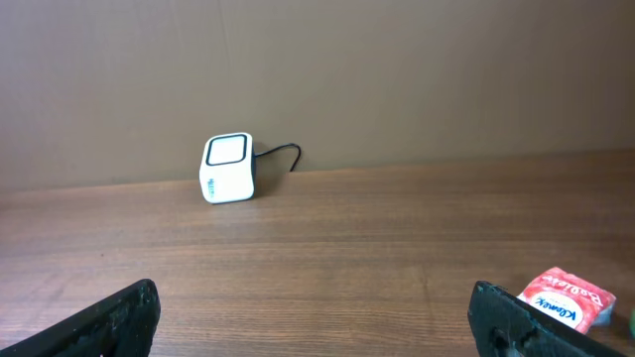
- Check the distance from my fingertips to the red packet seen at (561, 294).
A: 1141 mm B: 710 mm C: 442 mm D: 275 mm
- D: 275 mm
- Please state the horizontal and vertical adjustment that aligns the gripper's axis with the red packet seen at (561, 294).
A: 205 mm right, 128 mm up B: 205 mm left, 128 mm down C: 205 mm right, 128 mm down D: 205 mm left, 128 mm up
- C: 205 mm right, 128 mm down
